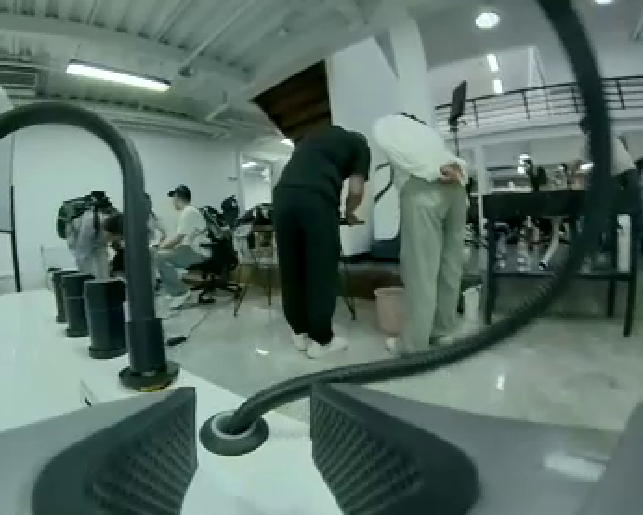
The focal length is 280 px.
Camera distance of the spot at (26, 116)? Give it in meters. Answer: 0.171 meters
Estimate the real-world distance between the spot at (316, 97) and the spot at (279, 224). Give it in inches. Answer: 115.0 inches
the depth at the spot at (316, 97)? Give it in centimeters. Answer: 355.5 centimeters
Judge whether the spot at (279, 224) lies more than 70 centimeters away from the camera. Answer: yes
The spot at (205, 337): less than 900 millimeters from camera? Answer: no
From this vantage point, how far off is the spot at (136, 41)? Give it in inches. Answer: 79.0 inches
